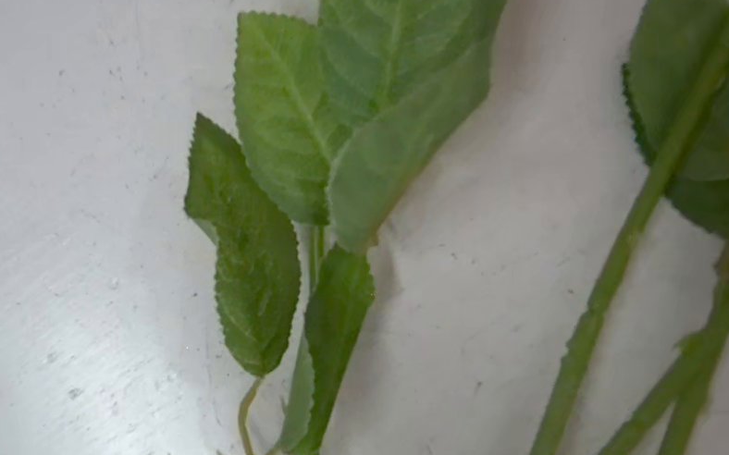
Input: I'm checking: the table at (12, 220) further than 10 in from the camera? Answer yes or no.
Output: no
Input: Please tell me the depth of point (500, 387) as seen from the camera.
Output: Estimated at 6.7 in.
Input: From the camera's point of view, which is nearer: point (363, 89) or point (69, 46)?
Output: That would be point (363, 89).
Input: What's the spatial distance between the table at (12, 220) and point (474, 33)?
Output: My estimate is 5.6 in.
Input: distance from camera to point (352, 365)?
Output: That's 6.8 in.
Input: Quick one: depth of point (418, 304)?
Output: 6.9 in.
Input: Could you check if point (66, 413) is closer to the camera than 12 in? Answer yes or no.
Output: yes
